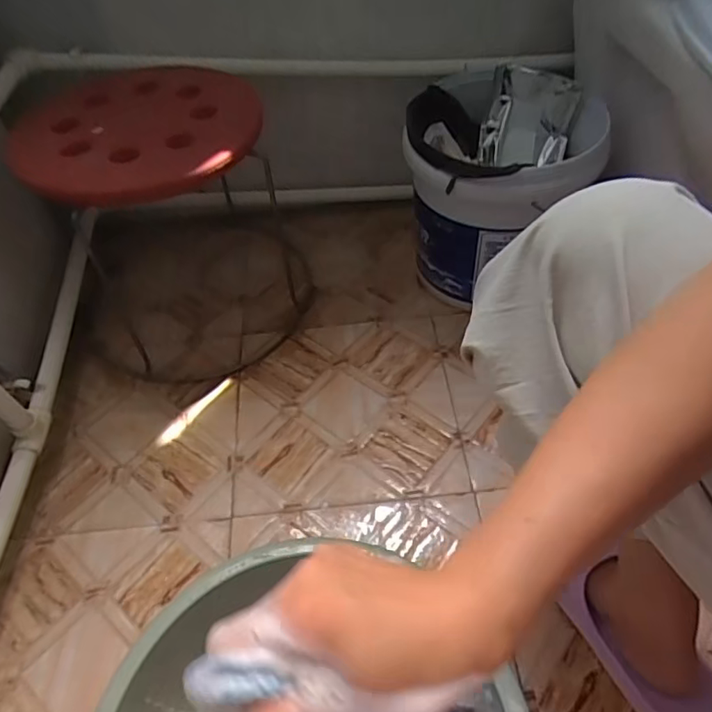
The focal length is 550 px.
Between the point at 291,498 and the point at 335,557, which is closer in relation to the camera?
the point at 335,557

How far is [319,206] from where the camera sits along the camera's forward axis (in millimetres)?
974

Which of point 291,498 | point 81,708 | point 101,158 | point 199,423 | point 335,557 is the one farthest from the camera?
point 199,423

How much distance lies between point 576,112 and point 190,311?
0.661m

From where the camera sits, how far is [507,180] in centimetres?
65.3

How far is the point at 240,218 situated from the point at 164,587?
59.9cm

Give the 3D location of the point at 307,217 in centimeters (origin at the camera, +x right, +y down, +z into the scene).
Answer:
(-8.5, -24.3, 97.5)

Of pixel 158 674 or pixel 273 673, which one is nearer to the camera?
pixel 273 673

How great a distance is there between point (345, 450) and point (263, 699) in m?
0.510

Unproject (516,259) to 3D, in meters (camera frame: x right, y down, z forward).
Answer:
(0.107, -0.065, 0.369)

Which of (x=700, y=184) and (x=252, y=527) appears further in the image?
(x=700, y=184)

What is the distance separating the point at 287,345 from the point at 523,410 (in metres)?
0.505

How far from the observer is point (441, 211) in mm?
731

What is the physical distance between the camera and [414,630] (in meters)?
0.232

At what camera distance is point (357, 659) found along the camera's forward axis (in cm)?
22.2

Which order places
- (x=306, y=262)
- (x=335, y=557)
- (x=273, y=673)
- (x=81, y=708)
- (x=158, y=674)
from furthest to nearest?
(x=306, y=262) > (x=81, y=708) > (x=158, y=674) > (x=335, y=557) > (x=273, y=673)

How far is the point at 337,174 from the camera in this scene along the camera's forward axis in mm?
967

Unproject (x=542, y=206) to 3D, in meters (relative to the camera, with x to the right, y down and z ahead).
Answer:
(0.232, -0.186, 0.686)

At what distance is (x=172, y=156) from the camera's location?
62.0cm

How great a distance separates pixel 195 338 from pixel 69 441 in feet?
0.752

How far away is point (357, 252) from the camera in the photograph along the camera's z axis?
0.914 meters

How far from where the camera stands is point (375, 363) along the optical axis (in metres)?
0.806

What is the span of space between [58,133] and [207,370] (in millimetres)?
350
